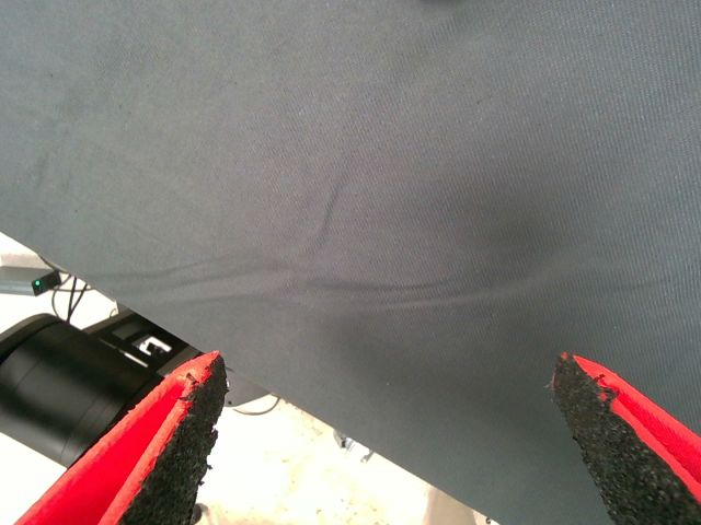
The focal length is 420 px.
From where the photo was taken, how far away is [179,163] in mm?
167

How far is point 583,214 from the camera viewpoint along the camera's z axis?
148 mm

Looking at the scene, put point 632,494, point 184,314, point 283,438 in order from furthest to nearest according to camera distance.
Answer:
point 283,438 → point 184,314 → point 632,494

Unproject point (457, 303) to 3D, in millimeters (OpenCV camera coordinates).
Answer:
(41, 13, 168)

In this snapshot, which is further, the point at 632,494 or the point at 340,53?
the point at 340,53

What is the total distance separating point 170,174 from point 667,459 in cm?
17.5

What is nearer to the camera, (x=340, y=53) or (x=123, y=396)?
(x=340, y=53)

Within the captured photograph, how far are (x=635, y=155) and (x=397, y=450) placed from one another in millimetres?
157

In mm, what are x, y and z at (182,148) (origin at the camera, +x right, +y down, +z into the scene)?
(-67, -48, 165)

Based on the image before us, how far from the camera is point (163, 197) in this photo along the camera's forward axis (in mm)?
174

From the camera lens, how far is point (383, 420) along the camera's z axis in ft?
0.642

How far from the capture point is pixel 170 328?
19.8cm

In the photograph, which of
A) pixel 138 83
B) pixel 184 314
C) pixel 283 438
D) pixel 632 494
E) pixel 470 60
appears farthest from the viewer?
pixel 283 438

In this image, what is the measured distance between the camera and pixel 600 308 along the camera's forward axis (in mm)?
159

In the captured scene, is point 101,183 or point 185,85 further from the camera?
point 101,183

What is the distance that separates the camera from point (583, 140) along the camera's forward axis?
0.140m

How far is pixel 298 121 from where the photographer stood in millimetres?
153

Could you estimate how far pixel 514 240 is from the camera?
155 millimetres

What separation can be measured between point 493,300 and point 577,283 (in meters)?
0.031

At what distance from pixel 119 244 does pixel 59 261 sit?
0.117ft

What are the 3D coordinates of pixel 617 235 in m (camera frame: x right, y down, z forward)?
(0.093, -0.012, 0.148)

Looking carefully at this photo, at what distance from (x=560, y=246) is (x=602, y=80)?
0.183ft

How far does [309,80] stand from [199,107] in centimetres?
4.4
